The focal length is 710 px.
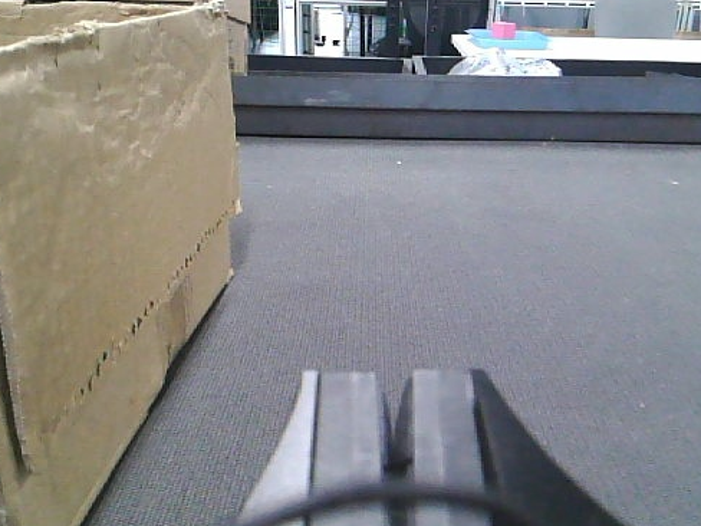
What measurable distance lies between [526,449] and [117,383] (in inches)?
11.20

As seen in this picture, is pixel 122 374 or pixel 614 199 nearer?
pixel 122 374

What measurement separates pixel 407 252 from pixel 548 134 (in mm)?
427

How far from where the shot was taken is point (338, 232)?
2.065 feet

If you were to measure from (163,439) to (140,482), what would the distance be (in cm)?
3.1

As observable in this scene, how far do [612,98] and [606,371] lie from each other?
581 millimetres

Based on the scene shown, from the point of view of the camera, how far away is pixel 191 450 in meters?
0.36

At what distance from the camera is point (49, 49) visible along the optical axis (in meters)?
0.26

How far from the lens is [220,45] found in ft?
1.51

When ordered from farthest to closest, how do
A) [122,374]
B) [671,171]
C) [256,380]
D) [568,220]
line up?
[671,171]
[568,220]
[256,380]
[122,374]

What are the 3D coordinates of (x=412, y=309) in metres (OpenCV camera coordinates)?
(0.044, 0.033, 0.496)

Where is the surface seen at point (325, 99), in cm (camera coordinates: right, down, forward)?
(-3.2, -21.1, 91.4)

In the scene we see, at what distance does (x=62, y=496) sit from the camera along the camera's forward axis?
0.30m

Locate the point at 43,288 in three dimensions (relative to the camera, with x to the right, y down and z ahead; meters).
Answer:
(-0.109, 0.009, 0.262)

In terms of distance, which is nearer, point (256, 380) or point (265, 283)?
point (256, 380)

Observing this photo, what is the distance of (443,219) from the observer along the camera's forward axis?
0.66 m

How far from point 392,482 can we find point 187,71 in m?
0.36

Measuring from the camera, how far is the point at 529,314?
48.7 cm

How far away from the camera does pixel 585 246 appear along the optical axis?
59.8 centimetres

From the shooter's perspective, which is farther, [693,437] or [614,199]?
[614,199]

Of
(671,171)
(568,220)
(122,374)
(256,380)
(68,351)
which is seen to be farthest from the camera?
(671,171)

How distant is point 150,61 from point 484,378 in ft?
0.97

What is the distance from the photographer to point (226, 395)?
0.41m
